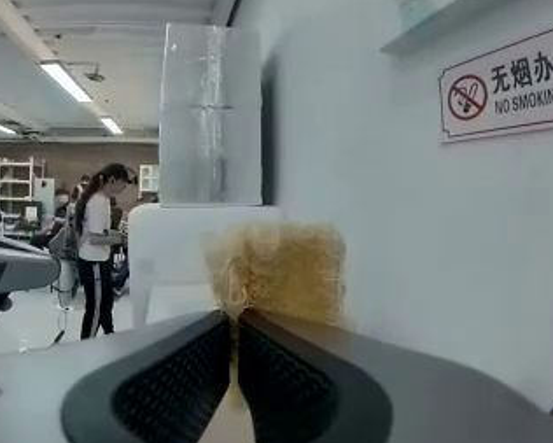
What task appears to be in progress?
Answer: The gripper appears to be handling a yellowish-brown, fibrous block.
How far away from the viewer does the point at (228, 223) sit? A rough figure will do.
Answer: 83 centimetres
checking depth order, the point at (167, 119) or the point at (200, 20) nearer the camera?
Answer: the point at (167, 119)
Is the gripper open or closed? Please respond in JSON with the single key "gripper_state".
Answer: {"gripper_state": "closed"}
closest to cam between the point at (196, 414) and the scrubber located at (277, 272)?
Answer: the point at (196, 414)
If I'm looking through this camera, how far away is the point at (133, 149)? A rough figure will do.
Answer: 378 centimetres
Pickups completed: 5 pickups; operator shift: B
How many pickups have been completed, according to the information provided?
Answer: 5 pickups
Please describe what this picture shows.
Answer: A dark two-jaw gripper is positioned at a yellowish-brown, fibrous block in front of a white wall, with a clear plastic-like box, a no-smoking sign and people in a large indoor workspace also visible.
